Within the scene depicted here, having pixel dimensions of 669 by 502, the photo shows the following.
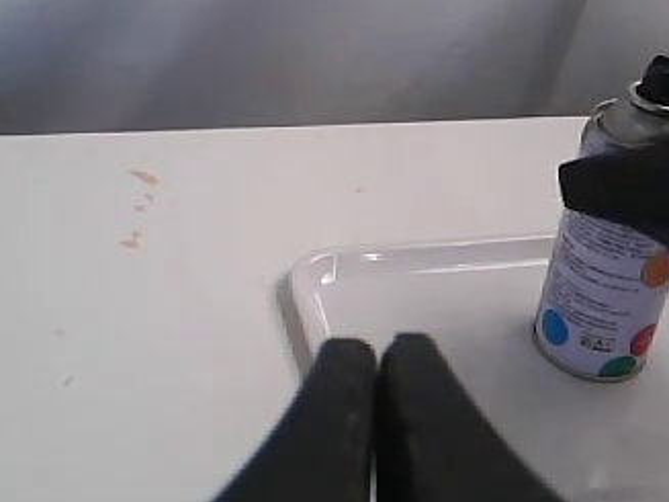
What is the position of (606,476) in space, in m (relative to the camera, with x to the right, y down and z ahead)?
(0.132, 0.109, 0.494)

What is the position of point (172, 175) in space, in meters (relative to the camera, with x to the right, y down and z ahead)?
(-0.109, -0.051, 0.682)

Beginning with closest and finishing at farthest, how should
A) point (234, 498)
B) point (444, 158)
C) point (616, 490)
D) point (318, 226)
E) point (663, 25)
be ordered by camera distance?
point (234, 498) < point (616, 490) < point (318, 226) < point (444, 158) < point (663, 25)

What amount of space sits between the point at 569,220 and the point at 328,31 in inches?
17.14

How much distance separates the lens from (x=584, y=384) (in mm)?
546

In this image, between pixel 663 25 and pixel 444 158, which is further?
pixel 663 25

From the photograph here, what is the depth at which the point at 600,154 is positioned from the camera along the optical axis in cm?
46.4

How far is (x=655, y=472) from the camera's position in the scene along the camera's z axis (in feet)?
1.637

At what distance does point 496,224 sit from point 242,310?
199mm

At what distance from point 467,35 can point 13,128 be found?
16.01 inches

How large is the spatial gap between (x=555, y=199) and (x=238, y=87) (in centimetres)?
31.3

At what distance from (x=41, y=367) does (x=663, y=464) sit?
12.31 inches

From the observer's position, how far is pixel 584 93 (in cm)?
97.2

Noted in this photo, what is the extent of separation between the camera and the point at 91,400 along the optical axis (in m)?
0.502

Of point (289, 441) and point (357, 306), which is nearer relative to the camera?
point (289, 441)

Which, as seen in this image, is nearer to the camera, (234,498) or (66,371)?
(234,498)

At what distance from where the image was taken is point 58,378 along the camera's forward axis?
0.513 m

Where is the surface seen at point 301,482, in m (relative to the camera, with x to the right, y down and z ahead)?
(-0.003, 0.019, 0.084)

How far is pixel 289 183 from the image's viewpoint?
68.9 centimetres

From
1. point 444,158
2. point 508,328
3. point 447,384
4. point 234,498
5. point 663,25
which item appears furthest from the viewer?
point 663,25

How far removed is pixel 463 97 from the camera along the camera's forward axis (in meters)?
0.959

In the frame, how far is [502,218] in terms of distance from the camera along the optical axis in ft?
2.239

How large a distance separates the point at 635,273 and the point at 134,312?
26.7cm
